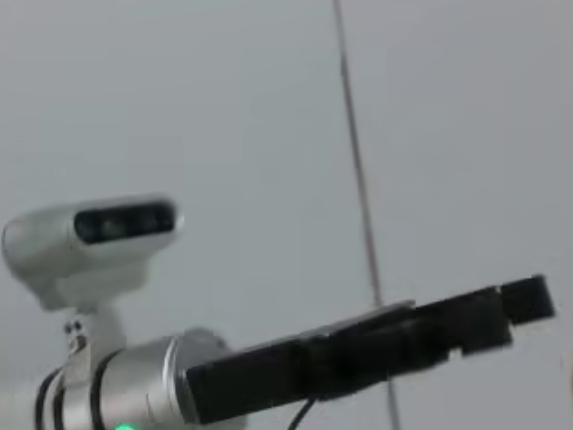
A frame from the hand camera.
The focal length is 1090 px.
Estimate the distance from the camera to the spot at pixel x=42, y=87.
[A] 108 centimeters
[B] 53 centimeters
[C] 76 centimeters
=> C
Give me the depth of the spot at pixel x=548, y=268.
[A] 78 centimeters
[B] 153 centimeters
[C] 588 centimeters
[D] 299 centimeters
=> A
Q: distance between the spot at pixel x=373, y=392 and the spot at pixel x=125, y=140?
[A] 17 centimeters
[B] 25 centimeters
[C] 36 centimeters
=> B
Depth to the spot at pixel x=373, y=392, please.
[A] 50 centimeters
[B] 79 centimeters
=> B
